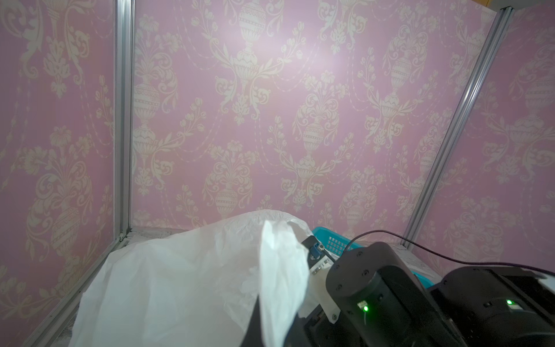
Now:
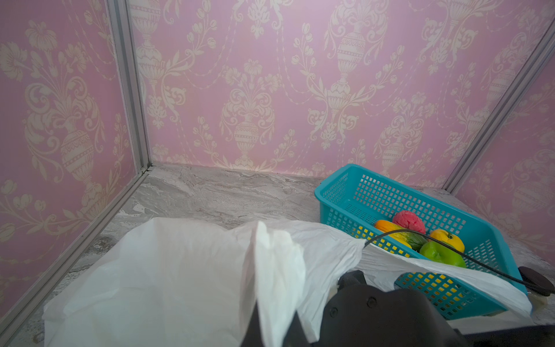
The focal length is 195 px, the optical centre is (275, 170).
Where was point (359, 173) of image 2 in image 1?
[326, 235]
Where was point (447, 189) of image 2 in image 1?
[404, 245]
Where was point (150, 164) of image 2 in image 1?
[129, 229]
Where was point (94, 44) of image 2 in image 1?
[99, 132]
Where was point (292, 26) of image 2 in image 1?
[267, 118]
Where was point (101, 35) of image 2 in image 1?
[106, 123]
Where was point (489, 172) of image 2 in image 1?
[433, 229]
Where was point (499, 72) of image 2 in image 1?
[425, 152]
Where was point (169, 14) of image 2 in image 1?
[167, 106]
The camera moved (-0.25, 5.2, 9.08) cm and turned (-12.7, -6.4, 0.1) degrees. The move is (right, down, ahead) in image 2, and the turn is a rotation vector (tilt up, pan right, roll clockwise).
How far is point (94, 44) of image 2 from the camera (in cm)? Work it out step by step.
Same point in image 1: (99, 132)
Lens distortion: small, but non-square pixels can throw off triangulation
Estimated depth ≈ 42.0 cm
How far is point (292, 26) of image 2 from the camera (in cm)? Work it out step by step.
Same point in image 1: (267, 118)
Lens distortion: small, but non-square pixels can throw off triangulation
Estimated depth ≈ 52.9 cm
